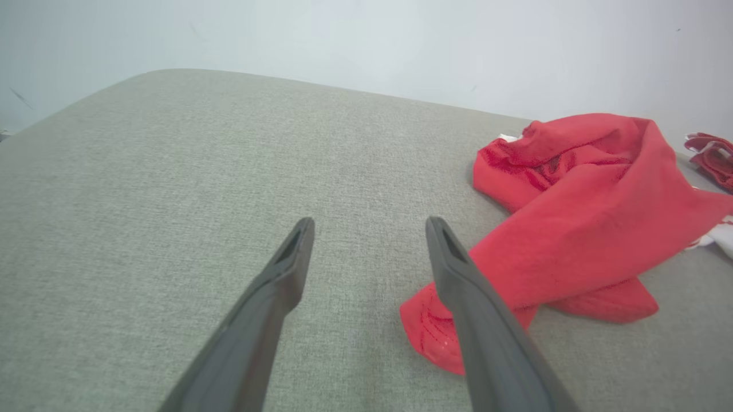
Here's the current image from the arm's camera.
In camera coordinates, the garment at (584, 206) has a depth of 18.8 cm.
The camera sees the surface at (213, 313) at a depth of 15.2 cm.
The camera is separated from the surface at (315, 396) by 13.8 cm.
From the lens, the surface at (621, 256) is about 17.8 cm away.
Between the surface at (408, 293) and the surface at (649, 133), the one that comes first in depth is the surface at (408, 293).
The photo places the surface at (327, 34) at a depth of 53.7 cm.
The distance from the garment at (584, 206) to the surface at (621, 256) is 4.0 cm.
